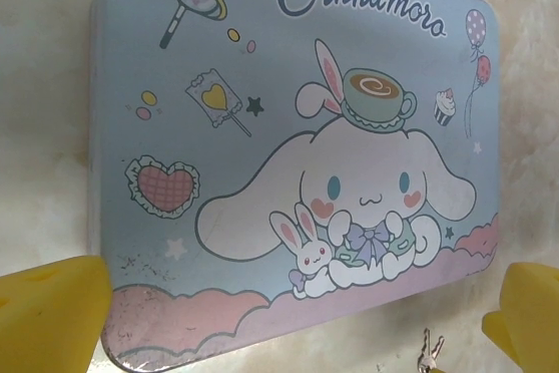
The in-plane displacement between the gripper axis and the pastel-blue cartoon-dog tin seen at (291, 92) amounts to 0.2 inches left and 1.1 inches up.
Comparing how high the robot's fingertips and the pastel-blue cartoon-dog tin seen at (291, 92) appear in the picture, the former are lower.
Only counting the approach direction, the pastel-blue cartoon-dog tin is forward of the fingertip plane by 2.0 inches.
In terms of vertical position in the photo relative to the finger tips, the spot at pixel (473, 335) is further down.
